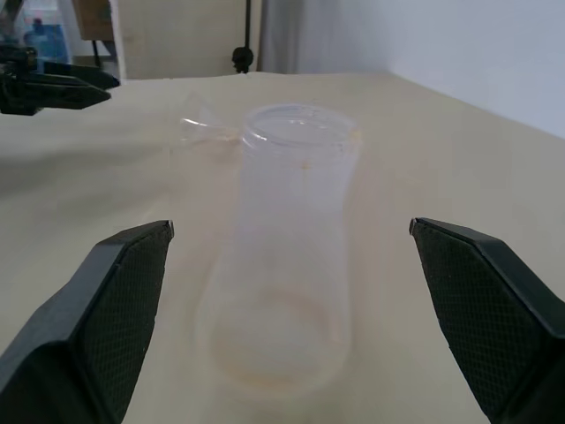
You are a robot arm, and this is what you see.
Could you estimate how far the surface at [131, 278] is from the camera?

About 7.2 centimeters from the camera.

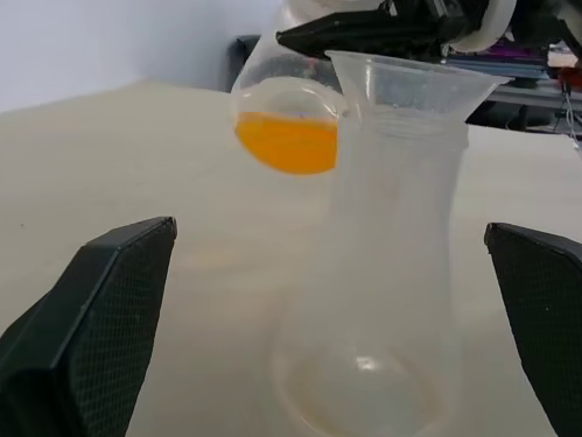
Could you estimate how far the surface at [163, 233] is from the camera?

About 9.6 centimeters from the camera.

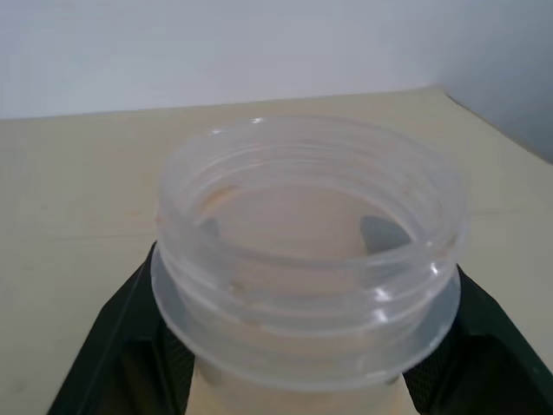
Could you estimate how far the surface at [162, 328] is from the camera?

About 6.3 centimeters from the camera.

